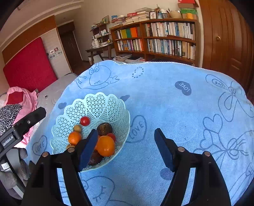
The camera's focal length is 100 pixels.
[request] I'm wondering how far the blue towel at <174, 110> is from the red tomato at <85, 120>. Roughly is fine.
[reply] 249 mm
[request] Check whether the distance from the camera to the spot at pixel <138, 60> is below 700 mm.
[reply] no
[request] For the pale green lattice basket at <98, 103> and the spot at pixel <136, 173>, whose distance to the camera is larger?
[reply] the pale green lattice basket at <98, 103>
